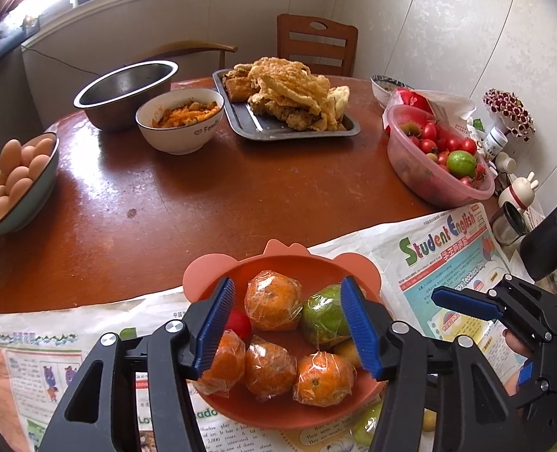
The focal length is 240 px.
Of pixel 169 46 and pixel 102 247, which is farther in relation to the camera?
pixel 169 46

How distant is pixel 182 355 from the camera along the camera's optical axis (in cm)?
7.9

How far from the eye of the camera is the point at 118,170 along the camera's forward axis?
0.250 metres

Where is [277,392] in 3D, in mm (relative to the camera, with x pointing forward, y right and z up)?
(122, -2, -105)

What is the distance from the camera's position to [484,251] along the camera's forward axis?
0.840 ft

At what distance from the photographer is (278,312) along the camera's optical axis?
152 millimetres

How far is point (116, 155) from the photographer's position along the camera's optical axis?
0.267 m

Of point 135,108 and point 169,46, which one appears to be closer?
point 135,108

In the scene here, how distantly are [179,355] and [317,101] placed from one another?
14.17 inches

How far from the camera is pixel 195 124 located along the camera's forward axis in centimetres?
22.7

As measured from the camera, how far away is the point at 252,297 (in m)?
0.158

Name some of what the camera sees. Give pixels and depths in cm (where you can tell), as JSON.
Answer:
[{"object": "round brown table", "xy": [171, 195], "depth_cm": 23.9}, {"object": "orange bowl", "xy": [233, 272]}, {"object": "wrapped green fruit", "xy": [322, 319], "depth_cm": 14.8}, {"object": "steel bowl", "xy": [126, 93]}, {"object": "red tomato", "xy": [238, 323], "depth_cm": 15.3}]

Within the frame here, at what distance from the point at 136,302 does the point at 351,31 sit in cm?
125.4

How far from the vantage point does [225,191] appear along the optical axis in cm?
25.2

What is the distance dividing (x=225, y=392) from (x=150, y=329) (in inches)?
3.38

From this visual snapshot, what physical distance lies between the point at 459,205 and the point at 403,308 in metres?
0.198

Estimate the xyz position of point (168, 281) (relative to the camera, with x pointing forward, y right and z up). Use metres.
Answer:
(0.186, -0.096, -0.048)

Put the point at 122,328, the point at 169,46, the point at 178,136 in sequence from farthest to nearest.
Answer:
the point at 169,46 > the point at 178,136 > the point at 122,328
